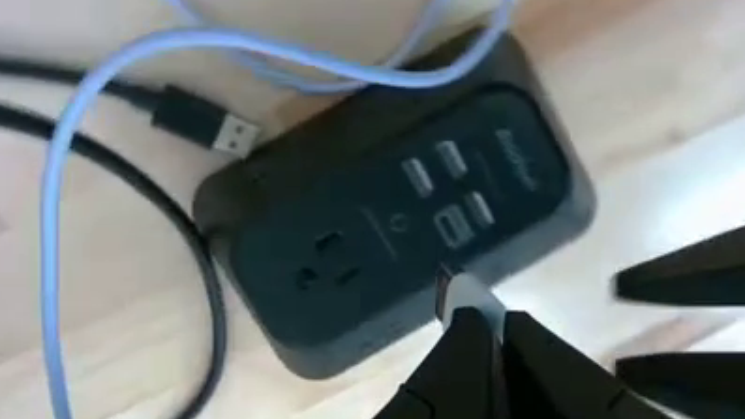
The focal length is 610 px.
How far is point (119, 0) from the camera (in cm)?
19.0
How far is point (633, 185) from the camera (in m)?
0.292
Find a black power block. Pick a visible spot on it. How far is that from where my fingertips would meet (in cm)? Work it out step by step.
Where the fingertips would meet: pixel (507, 340), depth ≈ 10.9 cm
Black power block: pixel (419, 181), depth ≈ 19.4 cm
Forward = object depth − fingertip depth = 19.4 − 10.9 = 8.5 cm
Right of the fingertips ≈ -2.0 cm
Down from the fingertips ≈ -3.6 cm
Straight-line distance = √(forward² + right² + down²) = √(8.5² + (-2.0)² + (-3.6)²) = 9.4 cm
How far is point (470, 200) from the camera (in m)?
0.197
